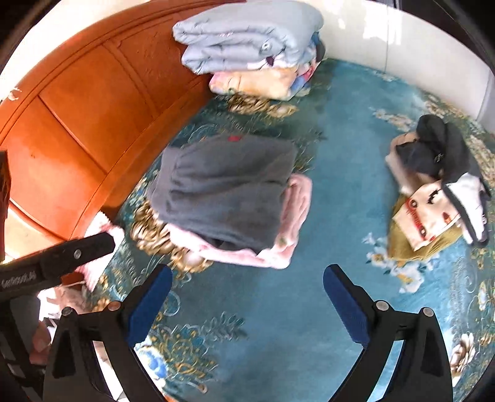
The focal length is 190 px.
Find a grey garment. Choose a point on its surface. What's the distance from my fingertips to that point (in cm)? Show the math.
Where the fingertips would meet: pixel (249, 263), depth ≈ 12.9 cm
Grey garment: pixel (220, 189), depth ≈ 30.3 cm
Forward = object depth - fingertip depth = 30.3 - 12.9 = 17.4 cm
Right of the fingertips ≈ -4.4 cm
Down from the fingertips ≈ -7.2 cm
Straight-line distance = √(forward² + right² + down²) = √(17.4² + (-4.4)² + (-7.2)²) = 19.3 cm
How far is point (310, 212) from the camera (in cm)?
43.3
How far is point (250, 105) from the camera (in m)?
0.698
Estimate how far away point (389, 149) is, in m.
0.471
